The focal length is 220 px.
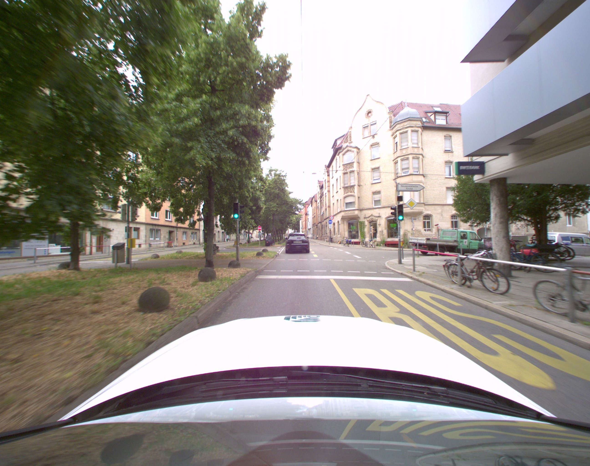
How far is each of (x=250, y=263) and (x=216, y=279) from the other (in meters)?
4.75

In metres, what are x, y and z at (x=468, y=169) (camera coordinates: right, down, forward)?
(5.92, -2.16, 7.71)

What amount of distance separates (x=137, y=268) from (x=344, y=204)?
27304 millimetres

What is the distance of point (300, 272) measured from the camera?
8680 millimetres

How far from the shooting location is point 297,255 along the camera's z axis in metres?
15.7

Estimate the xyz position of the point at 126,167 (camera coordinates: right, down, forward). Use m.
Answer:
(-3.32, -1.23, 4.25)

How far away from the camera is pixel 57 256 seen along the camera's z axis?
16.8 metres

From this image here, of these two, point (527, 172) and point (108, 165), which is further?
point (527, 172)

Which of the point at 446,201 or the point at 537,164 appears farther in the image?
the point at 446,201

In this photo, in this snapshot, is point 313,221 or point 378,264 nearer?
point 378,264

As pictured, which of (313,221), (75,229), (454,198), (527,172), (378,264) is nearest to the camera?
(75,229)

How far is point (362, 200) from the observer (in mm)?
31434

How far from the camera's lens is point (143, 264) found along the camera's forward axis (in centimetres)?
1123

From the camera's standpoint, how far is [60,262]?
14890mm

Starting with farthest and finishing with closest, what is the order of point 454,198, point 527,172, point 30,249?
point 30,249
point 454,198
point 527,172

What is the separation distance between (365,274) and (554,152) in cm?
605

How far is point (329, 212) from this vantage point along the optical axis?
44899 mm

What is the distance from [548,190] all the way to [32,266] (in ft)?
90.4

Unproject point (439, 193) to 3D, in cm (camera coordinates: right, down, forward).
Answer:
(1771, -475, 2780)

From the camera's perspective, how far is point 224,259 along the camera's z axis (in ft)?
43.0

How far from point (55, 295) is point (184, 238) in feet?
114

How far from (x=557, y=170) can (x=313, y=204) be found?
6638 cm

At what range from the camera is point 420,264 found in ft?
34.4
